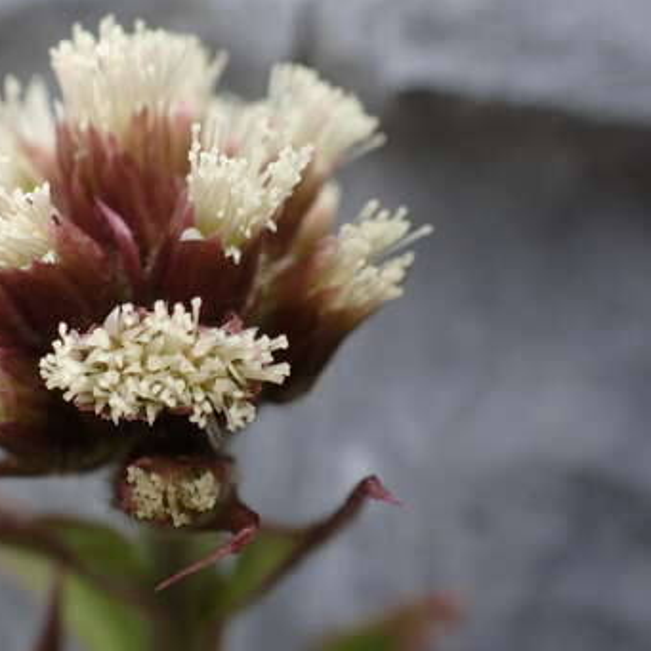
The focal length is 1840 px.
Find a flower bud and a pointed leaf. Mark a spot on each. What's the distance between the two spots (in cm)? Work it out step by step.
Flower bud: pixel (172, 489), depth: about 7.8 cm
Pointed leaf: pixel (289, 550), depth: about 9.3 cm
Gap across the image: about 0.8 cm
Depth gap = 9.3 - 7.8 = 1.5 cm
Total distance = sqrt(gap across the image^2 + depth gap^2) = sqrt(0.8^2 + 1.5^2) = 1.7 cm
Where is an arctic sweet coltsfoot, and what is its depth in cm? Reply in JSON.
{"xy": [119, 264], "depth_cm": 8.2}
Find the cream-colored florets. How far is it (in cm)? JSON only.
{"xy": [165, 367], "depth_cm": 7.5}
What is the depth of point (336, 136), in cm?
8.6
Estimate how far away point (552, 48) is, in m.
0.10
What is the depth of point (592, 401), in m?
0.10
